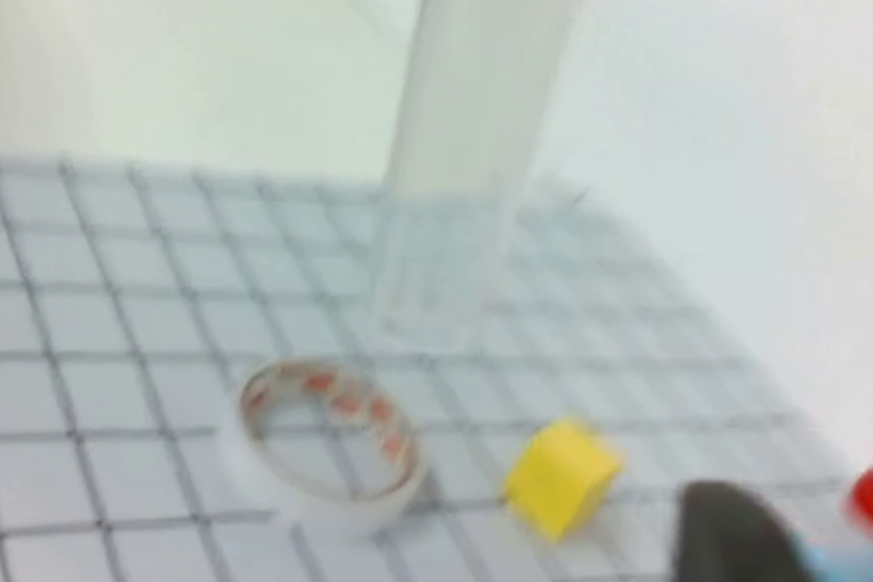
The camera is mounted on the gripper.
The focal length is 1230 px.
A gripper closing on the tape roll needs an opening of about 8.5 centimeters.
The estimated depth of the tape roll from the camera is 54.7 centimeters.
